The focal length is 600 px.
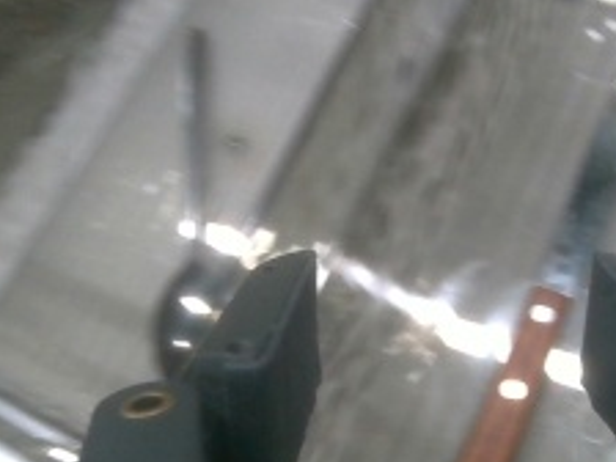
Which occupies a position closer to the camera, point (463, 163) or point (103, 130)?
point (463, 163)

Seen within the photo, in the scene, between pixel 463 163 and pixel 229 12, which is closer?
pixel 463 163

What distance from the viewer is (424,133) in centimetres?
17.3

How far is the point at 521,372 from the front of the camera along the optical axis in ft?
0.633

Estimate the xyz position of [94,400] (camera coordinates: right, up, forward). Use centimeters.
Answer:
(-8.2, -6.7, 24.6)

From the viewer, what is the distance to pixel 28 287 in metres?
0.281

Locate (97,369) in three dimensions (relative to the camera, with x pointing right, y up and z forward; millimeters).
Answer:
(-83, -56, 252)

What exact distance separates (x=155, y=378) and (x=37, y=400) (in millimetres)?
52

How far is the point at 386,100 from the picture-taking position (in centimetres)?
21.3

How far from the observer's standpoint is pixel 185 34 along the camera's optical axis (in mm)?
318

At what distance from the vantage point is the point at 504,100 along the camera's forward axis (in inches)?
9.28

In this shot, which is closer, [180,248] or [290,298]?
[290,298]

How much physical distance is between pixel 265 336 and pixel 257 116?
0.709 feet

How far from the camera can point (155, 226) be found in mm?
273

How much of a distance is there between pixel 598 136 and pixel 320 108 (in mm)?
118

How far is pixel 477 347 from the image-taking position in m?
0.203

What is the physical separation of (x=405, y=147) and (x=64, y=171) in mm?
196

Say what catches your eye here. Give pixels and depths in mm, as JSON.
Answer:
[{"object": "knife", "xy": [501, 433], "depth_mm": 186}]
